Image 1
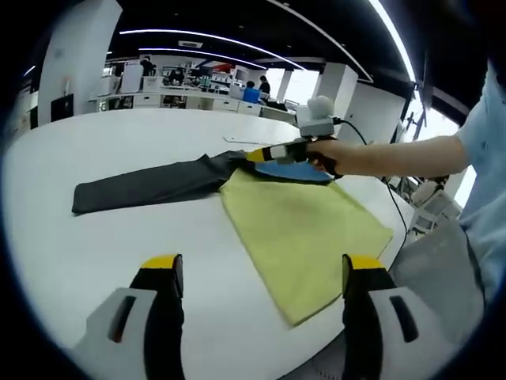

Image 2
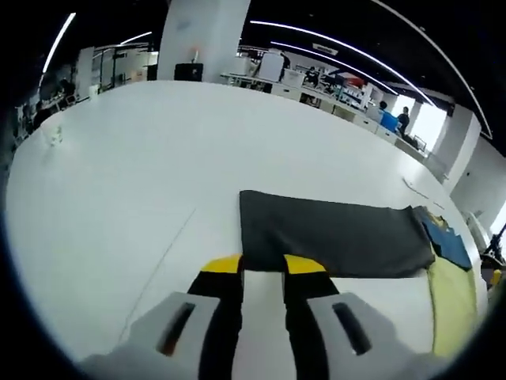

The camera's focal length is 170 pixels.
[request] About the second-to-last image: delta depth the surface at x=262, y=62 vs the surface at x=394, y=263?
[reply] Just about 559.2 cm.
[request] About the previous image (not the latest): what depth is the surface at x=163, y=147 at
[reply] Approximately 39.5 cm.
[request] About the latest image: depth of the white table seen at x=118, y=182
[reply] It's 15.2 cm away.
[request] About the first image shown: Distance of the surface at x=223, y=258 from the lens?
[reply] It's roughly 18.9 cm from the lens.
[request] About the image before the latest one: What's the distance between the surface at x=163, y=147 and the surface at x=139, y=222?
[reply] That's roughly 27.8 cm.
